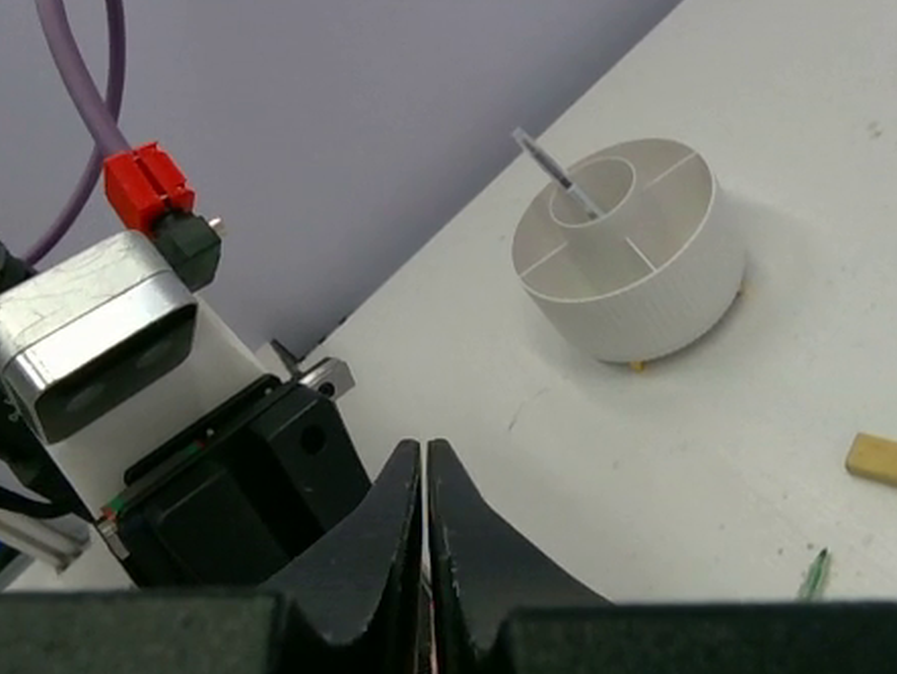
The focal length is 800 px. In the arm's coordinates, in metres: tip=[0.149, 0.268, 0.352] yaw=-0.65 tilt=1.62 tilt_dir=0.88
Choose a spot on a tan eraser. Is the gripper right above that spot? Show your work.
Tan eraser: pixel (877, 459)
Where the gripper would land: below the image
Offset right in the image ≈ 0.075 m
Offset up in the image ≈ 0.160 m
Image right, in the arm's axes = (cos(yaw), sin(yaw)) = (cos(-0.65), sin(-0.65)) = (0.796, -0.605)
Image up, in the arm's axes = (-sin(yaw), cos(yaw)) = (0.605, 0.796)
Move = offset right * image right + offset up * image up = 0.075 * (0.796, -0.605) + 0.160 * (0.605, 0.796) = (0.157, 0.082) m
Target = tip + move = (0.149, 0.268) + (0.157, 0.082) = (0.306, 0.350) m
Distance to move = sqrt(0.157^2 + 0.082^2) = 0.177 m
Lined up (within 0.02 m)? 0.177 >= 0.02, so no
